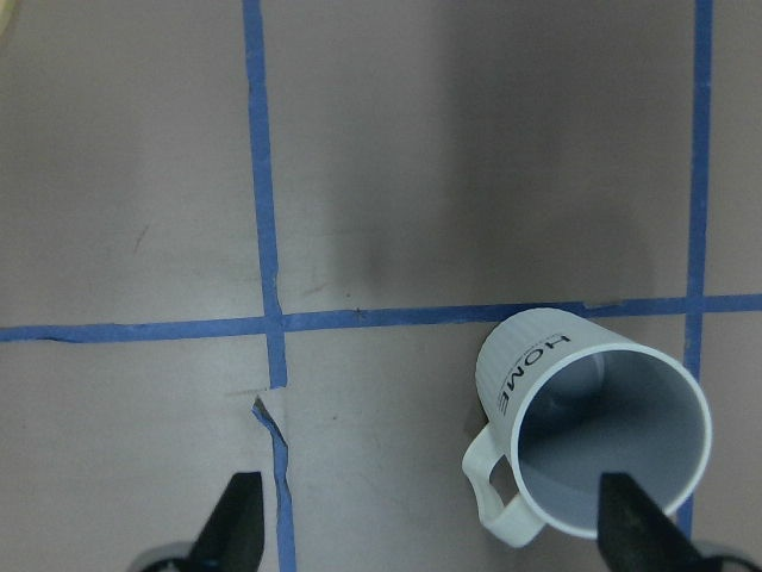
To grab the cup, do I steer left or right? right
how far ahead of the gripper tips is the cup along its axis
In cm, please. 15.6
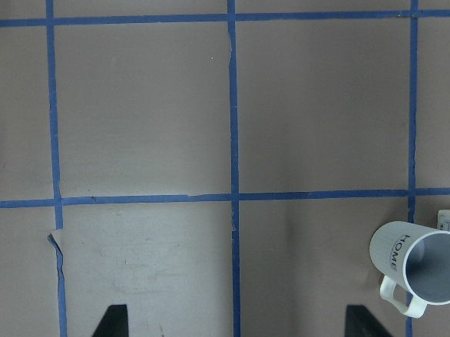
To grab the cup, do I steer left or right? right
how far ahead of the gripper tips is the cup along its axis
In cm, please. 30.6
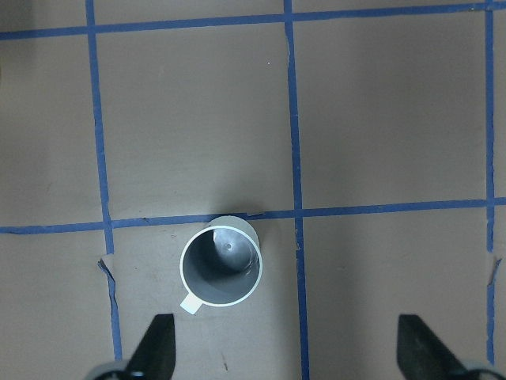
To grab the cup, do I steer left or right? left
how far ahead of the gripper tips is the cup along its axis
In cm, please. 29.6
